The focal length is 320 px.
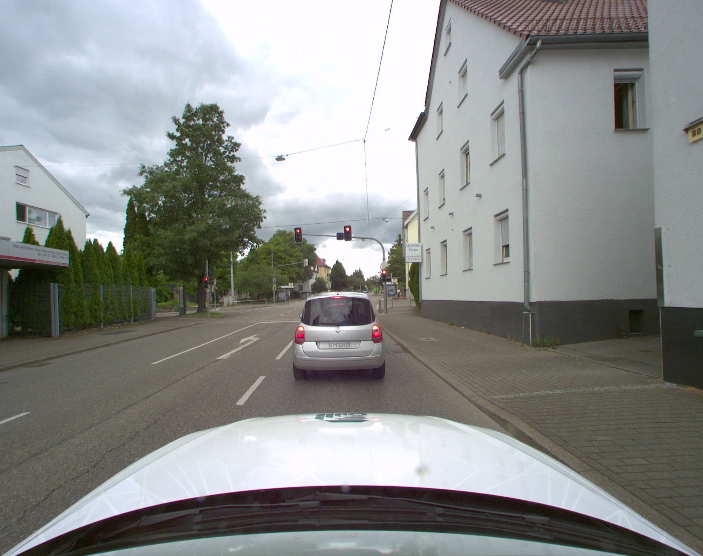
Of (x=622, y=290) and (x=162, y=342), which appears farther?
(x=162, y=342)

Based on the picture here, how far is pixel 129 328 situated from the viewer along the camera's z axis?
15.2 metres

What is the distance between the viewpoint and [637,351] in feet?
21.0

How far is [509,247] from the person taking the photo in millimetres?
8806

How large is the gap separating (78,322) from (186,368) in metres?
10.4

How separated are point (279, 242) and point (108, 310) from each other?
170ft

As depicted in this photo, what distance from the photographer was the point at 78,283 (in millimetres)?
13231

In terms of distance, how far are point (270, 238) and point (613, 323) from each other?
66937 mm

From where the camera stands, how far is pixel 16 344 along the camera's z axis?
10455mm

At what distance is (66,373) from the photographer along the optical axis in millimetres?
6621

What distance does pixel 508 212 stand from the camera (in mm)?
8909

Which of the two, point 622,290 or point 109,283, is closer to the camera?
point 622,290

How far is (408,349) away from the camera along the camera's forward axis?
8207mm

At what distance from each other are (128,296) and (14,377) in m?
11.3

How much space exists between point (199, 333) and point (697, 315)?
14634mm

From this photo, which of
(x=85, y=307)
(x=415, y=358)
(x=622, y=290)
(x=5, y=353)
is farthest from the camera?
(x=85, y=307)

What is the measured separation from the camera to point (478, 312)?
10660 mm

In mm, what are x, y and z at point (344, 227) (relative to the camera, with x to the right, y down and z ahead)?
(-512, -3392, 22040)

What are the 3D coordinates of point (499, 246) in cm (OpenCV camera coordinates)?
(434, -91, 966)

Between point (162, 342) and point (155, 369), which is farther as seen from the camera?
point (162, 342)

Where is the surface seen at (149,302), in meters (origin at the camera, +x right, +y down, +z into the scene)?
(-12.59, 1.52, 19.14)

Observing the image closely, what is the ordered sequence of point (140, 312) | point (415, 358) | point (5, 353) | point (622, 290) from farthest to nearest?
point (140, 312) > point (5, 353) > point (622, 290) > point (415, 358)

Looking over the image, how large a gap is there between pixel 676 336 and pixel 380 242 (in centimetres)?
1822
